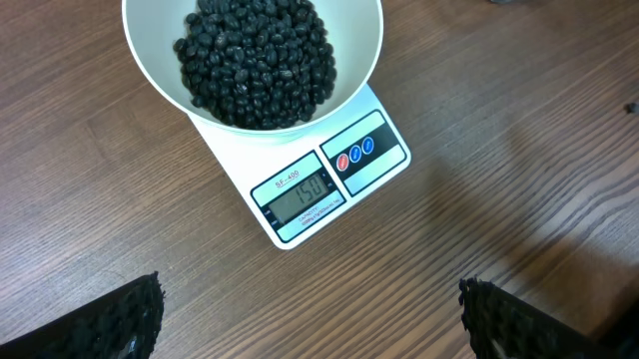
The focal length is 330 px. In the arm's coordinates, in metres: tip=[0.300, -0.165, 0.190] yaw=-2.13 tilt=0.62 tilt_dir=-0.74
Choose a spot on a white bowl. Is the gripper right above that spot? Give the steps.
White bowl: pixel (364, 60)
Spot straight below the gripper: (291, 251)
Gap right in the image ≈ 0.047 m
Gap up in the image ≈ 0.140 m
Image right, in the arm's axes = (cos(yaw), sin(yaw)) = (cos(-2.13), sin(-2.13)) = (-0.531, -0.848)
Image up, in the arm's axes = (-sin(yaw), cos(yaw)) = (0.848, -0.531)
Move = gap right × image right + gap up × image up = 0.047 × (-0.531, -0.848) + 0.140 × (0.848, -0.531) = (0.094, -0.114) m
New position = tip + move = (0.300, -0.165) + (0.094, -0.114) = (0.394, -0.279) m
Distance to move = √(0.094² + (-0.114)²) = 0.148 m
Lined up (within 0.02 m)? 0.148 ≥ 0.02, so no
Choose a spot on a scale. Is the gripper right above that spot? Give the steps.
Scale: pixel (393, 159)
Spot straight below the gripper: (291, 251)
Gap right in the image ≈ 0.093 m
Gap up in the image ≈ 0.084 m
Image right, in the arm's axes = (cos(yaw), sin(yaw)) = (cos(-2.13), sin(-2.13)) = (-0.531, -0.848)
Image up, in the arm's axes = (-sin(yaw), cos(yaw)) = (0.848, -0.531)
Move = gap right × image right + gap up × image up = 0.093 × (-0.531, -0.848) + 0.084 × (0.848, -0.531) = (0.022, -0.123) m
New position = tip + move = (0.300, -0.165) + (0.022, -0.123) = (0.322, -0.288) m
Distance to move = √(0.022² + (-0.123)²) = 0.125 m
Lined up (within 0.02 m)? 0.125 ≥ 0.02, so no
